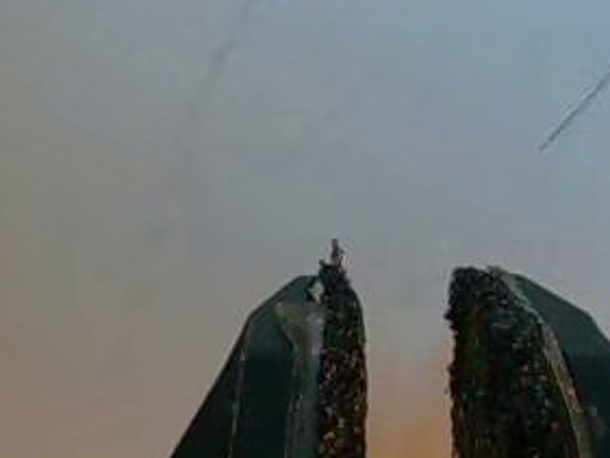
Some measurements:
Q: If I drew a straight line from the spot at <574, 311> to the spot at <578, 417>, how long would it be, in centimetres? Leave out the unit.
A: 1.7
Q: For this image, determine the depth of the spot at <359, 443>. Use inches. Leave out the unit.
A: 3.5
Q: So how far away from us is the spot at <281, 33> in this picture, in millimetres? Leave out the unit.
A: 137
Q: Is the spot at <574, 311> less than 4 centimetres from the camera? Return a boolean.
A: false
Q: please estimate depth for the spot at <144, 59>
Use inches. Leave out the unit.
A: 5.6
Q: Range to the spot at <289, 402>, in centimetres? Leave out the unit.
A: 7.9
